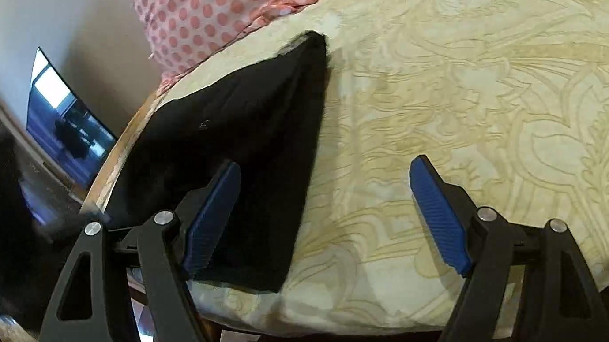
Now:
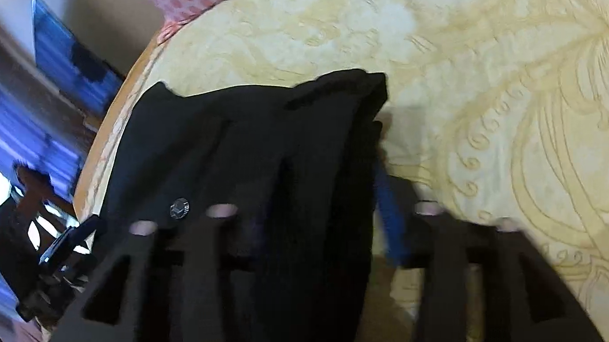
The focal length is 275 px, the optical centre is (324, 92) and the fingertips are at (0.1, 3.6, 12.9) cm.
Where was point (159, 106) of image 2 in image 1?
[165, 110]
